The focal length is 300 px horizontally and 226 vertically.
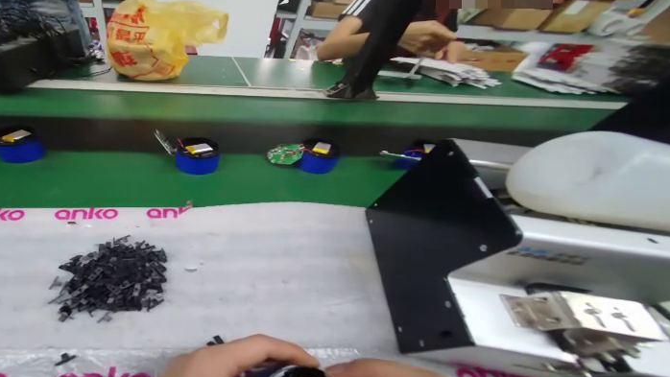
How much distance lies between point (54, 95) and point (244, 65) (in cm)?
138.3

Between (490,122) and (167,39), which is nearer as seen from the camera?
(167,39)

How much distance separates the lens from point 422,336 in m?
0.262

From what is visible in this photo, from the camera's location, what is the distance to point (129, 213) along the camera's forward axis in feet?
0.865

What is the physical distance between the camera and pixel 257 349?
176mm

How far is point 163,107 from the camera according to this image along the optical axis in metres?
0.554

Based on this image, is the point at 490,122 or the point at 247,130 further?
the point at 490,122

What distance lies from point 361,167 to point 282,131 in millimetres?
313

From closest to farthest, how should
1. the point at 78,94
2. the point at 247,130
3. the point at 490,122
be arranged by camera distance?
the point at 78,94, the point at 247,130, the point at 490,122

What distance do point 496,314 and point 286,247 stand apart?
148mm

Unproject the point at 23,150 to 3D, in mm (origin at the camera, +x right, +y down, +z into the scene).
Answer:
(-376, -66, 263)

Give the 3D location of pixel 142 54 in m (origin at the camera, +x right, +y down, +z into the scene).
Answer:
(-0.352, -0.356, 0.498)

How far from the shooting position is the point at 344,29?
3.101ft

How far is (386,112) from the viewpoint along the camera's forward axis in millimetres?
836

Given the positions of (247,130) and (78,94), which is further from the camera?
(247,130)

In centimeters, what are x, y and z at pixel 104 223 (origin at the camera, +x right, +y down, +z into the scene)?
(-22.0, 4.9, 24.4)

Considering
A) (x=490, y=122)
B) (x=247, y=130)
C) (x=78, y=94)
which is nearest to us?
(x=78, y=94)

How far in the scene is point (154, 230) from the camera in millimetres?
261

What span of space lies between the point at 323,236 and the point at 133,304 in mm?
199

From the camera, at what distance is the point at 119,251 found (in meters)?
0.223

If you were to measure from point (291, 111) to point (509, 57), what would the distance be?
6.937ft

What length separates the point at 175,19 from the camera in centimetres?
50.7

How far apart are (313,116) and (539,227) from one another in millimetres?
586
